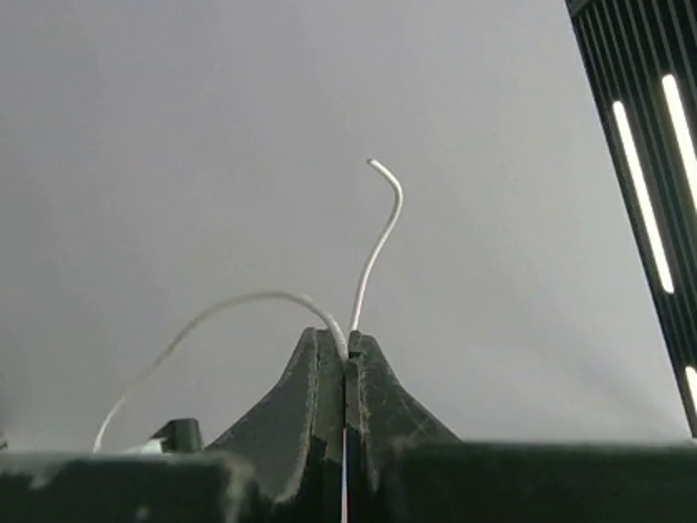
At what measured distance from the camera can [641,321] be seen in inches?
32.87

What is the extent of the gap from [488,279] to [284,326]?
276 millimetres

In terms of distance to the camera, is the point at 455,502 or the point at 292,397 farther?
the point at 292,397

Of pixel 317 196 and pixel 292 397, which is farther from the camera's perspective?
pixel 317 196

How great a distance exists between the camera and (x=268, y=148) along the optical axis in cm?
84.9

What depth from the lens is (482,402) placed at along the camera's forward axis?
0.862 m

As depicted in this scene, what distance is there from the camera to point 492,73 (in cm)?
81.5

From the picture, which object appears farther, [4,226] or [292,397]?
[4,226]

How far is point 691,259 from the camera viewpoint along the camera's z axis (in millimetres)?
3107

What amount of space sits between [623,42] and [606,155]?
2.521 meters

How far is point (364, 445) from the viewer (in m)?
0.079

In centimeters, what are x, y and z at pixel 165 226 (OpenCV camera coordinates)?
(-24.4, -4.7, 87.2)

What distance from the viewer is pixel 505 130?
821mm

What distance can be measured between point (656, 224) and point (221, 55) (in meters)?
3.045

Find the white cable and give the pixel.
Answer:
[385,233]

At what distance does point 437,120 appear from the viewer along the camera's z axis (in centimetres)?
82.7

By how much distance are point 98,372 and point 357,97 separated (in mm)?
515

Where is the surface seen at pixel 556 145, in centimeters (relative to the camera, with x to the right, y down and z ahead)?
(26.2, -14.7, 81.7)
